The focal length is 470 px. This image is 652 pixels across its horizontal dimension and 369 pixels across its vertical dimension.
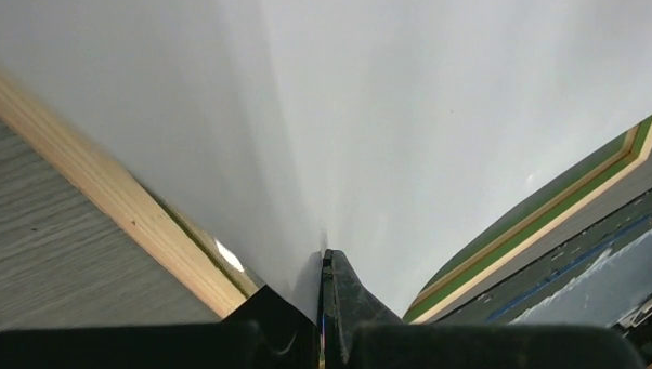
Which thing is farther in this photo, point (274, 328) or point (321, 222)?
point (321, 222)

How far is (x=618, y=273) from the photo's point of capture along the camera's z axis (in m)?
0.655

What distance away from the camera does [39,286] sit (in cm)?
18.3

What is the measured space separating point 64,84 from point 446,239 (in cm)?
24.4

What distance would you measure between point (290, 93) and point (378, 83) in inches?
1.63

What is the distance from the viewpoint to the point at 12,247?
6.57 inches

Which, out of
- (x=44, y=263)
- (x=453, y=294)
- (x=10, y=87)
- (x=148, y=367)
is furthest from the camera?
(x=453, y=294)

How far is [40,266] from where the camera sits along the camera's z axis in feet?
0.583

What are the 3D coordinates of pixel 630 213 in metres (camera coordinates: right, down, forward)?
(0.349, 0.033, 0.524)

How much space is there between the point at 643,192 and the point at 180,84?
1.743 feet

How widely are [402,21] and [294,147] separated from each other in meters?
0.066

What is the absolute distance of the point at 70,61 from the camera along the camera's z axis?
0.134 m

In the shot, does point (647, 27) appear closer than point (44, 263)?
No

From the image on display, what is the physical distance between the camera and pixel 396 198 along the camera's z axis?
25.1 cm

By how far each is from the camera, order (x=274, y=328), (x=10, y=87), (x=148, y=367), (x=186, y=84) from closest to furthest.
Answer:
(x=148, y=367) → (x=274, y=328) → (x=10, y=87) → (x=186, y=84)

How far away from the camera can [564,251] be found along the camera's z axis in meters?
0.486

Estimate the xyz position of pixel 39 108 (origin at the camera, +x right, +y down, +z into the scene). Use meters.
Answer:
(-0.079, -0.021, 0.129)

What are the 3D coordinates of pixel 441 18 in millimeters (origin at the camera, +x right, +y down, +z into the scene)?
(48, -69, 195)

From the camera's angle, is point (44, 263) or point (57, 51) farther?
point (44, 263)

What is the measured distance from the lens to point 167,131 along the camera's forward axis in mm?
159

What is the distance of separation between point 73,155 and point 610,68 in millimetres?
301

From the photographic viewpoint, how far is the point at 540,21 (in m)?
0.231

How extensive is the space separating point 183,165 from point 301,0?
70 millimetres
